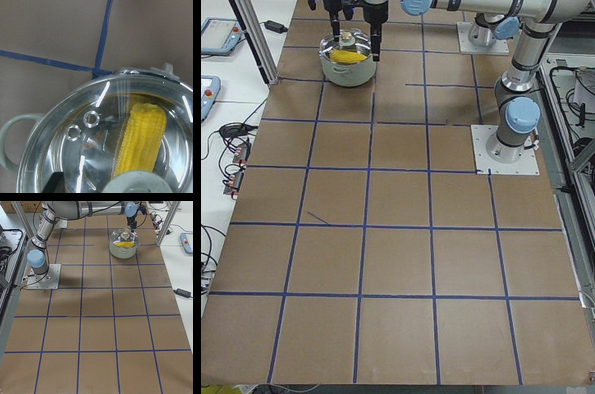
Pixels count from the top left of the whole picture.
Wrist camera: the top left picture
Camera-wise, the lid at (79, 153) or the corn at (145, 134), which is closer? The closer one is the corn.
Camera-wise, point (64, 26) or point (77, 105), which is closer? The closer one is point (77, 105).
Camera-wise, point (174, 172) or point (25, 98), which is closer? The closer one is point (174, 172).
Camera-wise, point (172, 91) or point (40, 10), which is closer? The closer one is point (172, 91).
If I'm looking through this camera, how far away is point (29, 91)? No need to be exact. Estimated at 358 mm.
